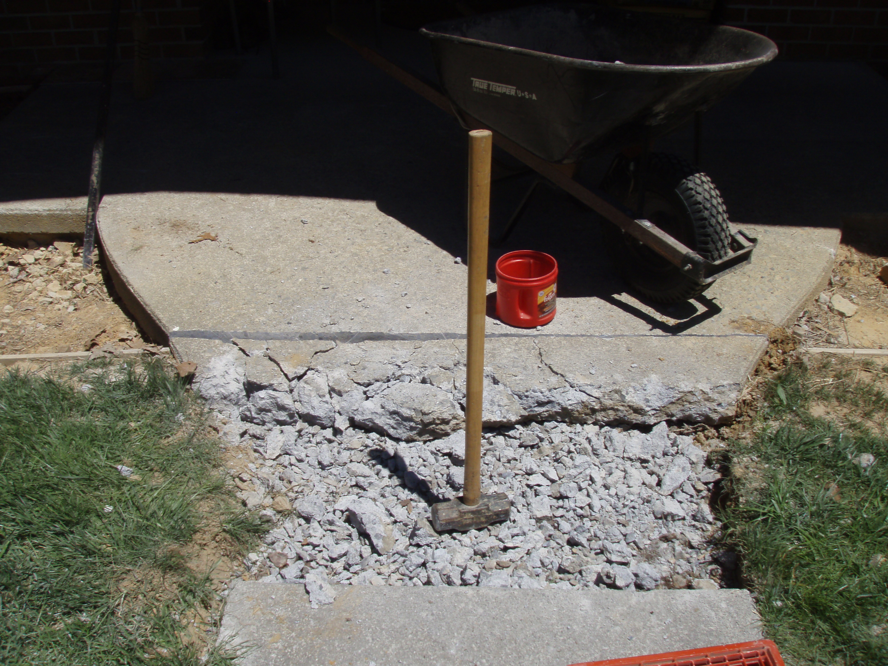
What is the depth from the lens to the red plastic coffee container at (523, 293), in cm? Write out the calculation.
Edge pixels: (526, 250), (526, 327)
Physical span parallel to the image plane ≈ 30.7 cm
Span in pixels = 327 − 250 = 77 px
Focal length ≈ 690 px
Distance from the camera = focal length × physical span / span in pixels = 690 × 30.7 / 77 = 275.1 cm
